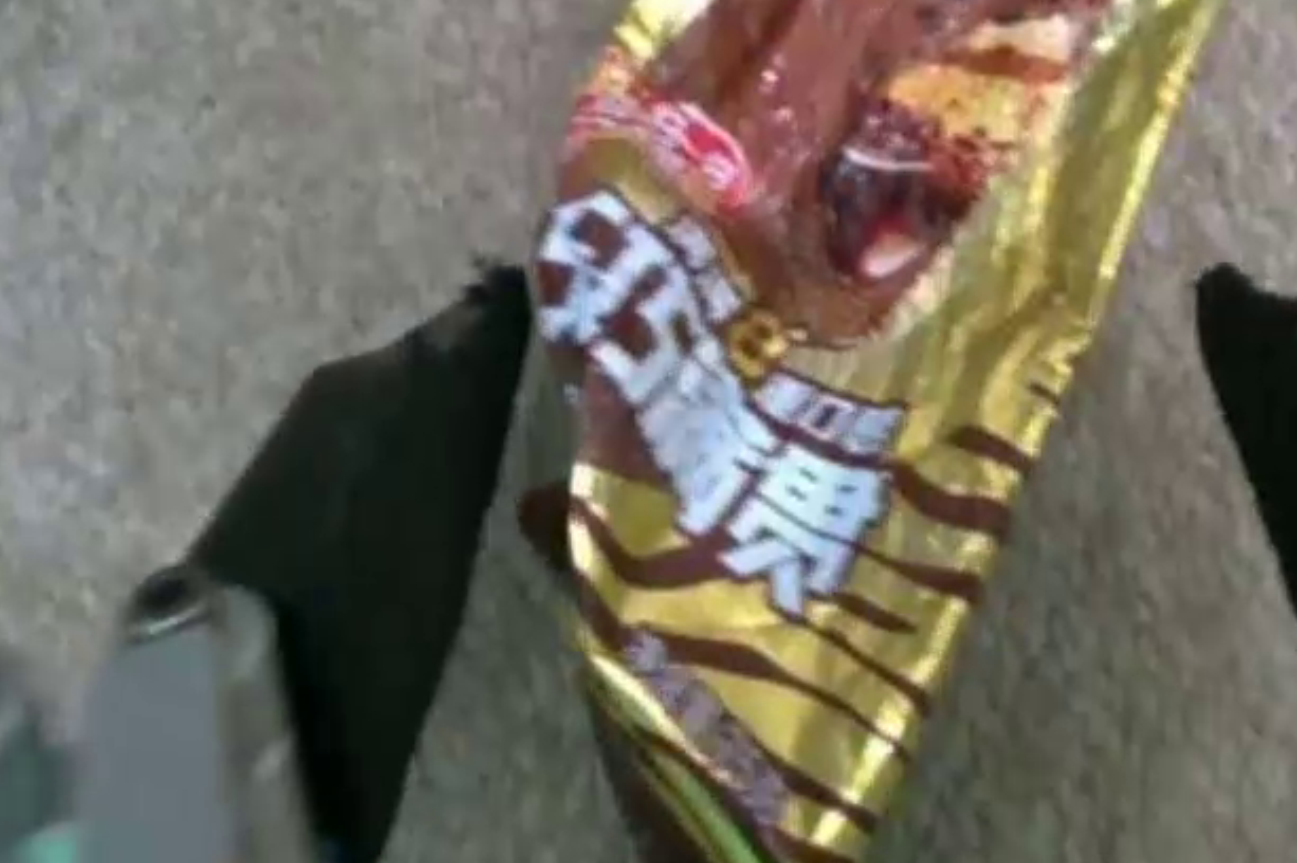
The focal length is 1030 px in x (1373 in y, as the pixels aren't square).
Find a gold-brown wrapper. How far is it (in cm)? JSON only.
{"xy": [874, 115], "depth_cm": 14.1}
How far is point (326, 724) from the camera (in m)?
0.08
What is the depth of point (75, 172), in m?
0.14
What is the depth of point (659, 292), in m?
0.13
